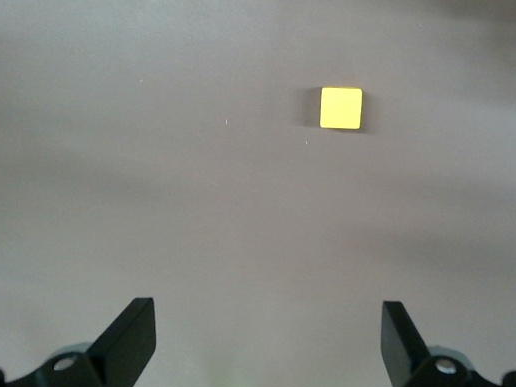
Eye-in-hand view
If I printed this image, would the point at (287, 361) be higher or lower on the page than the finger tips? lower
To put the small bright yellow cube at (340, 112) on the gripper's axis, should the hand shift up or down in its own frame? up
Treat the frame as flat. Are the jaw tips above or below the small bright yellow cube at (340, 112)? below
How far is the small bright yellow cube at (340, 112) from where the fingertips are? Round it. 0.35m
